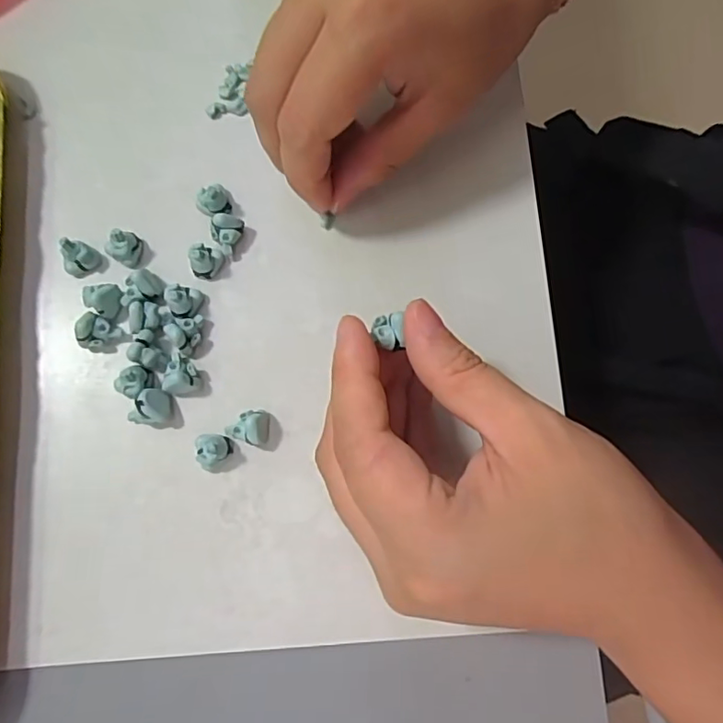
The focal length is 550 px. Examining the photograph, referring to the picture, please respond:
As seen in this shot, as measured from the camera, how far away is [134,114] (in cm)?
22.3

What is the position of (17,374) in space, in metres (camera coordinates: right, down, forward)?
(-0.122, 0.005, 0.197)

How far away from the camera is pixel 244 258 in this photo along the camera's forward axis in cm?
20.8

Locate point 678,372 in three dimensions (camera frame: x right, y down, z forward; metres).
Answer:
(0.148, 0.005, 0.258)

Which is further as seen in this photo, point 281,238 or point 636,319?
point 636,319

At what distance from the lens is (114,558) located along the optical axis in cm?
18.5

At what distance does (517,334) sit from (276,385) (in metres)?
0.090

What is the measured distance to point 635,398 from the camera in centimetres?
26.1

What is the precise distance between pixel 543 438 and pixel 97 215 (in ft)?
0.583

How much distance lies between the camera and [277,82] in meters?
0.166

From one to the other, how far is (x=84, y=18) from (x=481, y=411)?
22.9cm

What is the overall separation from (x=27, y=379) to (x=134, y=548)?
72 mm

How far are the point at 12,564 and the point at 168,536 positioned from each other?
0.052 m

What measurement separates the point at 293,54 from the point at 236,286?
0.081m

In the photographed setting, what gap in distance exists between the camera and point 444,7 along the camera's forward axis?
15.4cm

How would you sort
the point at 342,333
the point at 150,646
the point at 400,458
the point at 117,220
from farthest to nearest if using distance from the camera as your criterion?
the point at 117,220 > the point at 150,646 > the point at 342,333 > the point at 400,458

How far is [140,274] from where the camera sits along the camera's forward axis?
0.194 meters

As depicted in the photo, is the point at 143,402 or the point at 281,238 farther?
the point at 281,238

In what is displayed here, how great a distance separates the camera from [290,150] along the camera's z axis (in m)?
0.171

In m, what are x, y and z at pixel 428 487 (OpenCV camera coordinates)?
(0.016, 0.030, 0.132)

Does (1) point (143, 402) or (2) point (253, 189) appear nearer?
(1) point (143, 402)

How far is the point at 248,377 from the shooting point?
19.9 centimetres

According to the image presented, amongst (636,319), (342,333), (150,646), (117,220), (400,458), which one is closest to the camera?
(400,458)
